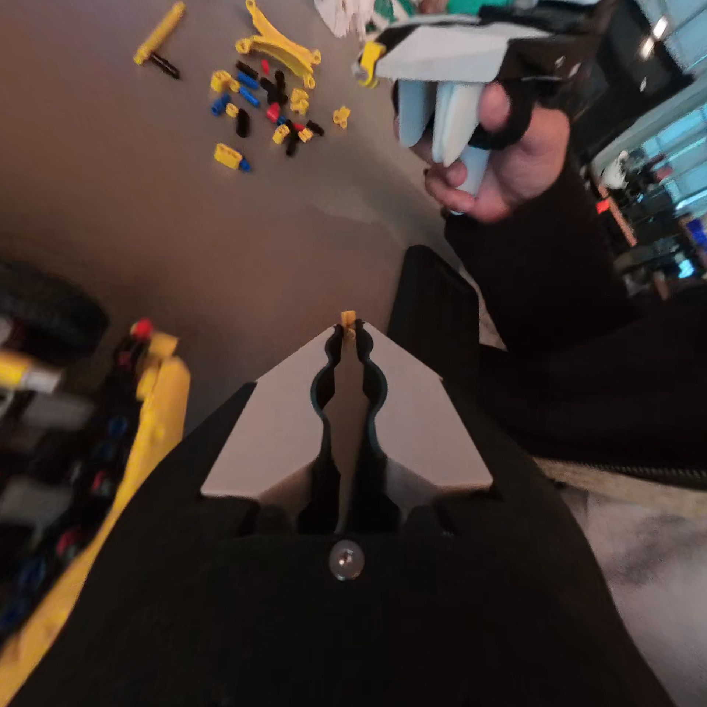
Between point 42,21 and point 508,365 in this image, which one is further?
point 508,365

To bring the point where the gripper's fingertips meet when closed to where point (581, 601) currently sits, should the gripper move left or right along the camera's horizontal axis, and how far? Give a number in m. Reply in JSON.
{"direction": "right", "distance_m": 0.037}

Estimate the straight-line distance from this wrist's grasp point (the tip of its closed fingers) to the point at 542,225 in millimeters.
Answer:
217

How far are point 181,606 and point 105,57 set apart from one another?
27.0 centimetres

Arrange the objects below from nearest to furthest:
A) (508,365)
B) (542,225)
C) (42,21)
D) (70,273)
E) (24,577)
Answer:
(24,577), (70,273), (42,21), (542,225), (508,365)

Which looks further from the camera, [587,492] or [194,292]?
[587,492]

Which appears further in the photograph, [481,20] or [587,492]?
[587,492]

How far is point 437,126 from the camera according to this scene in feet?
0.551

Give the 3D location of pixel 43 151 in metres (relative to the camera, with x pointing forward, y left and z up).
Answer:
(0.137, 0.144, 0.094)

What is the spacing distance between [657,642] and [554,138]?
11.72 inches

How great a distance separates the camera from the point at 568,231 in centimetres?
25.8

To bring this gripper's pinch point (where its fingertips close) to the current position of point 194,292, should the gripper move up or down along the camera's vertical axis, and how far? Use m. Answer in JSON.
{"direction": "up", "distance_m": 0.018}

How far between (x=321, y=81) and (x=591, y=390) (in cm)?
38.1

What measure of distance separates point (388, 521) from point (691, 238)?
191.11 inches

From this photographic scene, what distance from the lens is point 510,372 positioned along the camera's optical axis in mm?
278

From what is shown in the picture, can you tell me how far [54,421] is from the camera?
0.088 meters

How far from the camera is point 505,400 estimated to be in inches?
10.03

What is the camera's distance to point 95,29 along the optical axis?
0.172m

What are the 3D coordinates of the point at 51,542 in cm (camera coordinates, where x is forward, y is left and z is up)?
(8.3, 8.5, -5.3)

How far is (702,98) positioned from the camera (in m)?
4.180

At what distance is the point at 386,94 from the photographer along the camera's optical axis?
390 mm

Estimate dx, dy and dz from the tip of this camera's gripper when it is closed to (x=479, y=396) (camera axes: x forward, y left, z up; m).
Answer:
(0.110, -0.112, -0.053)

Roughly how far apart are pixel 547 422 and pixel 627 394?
0.173 ft

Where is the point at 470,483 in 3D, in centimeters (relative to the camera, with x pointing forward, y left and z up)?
(6.6, -2.6, -2.9)

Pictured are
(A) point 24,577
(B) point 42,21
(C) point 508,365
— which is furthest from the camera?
(C) point 508,365

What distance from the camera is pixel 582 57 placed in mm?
158

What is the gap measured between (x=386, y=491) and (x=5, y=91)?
23.6 centimetres
